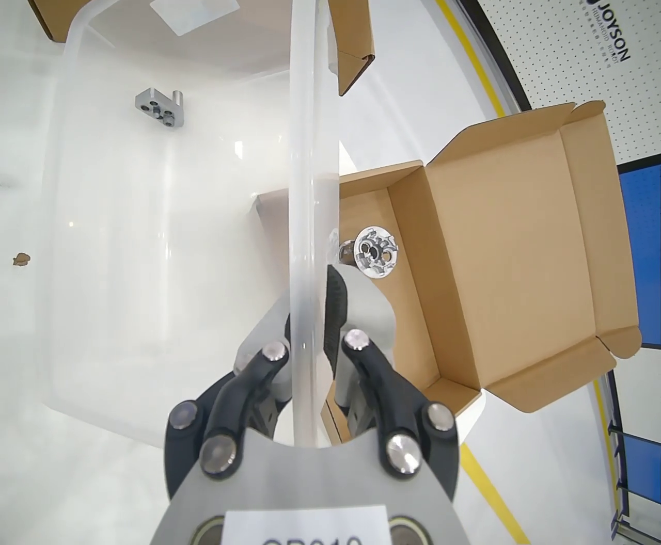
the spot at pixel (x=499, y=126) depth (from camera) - 25.2 centimeters.
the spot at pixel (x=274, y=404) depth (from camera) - 8.1 centimeters.
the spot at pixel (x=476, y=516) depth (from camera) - 141.1 centimeters.
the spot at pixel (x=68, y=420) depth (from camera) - 20.7 centimeters.
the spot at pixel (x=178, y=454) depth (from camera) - 5.9 centimeters.
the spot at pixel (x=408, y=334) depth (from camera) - 36.7 centimeters.
